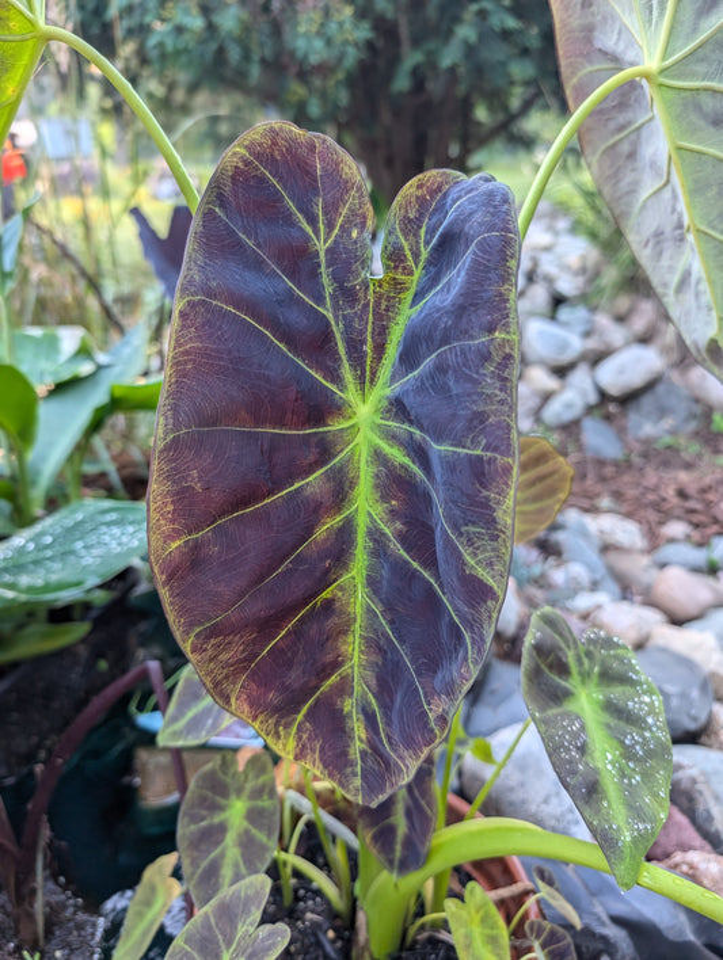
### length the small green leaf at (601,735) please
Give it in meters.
Approx. 0.142 m

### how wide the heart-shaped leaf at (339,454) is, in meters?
Approx. 0.162 m

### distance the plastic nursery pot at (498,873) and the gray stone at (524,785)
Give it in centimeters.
Approx. 10.0 cm

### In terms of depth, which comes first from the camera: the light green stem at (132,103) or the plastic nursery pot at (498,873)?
The light green stem

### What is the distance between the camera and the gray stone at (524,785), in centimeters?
Approx. 79.8 cm

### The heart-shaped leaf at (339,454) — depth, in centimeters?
Approx. 50.8 cm

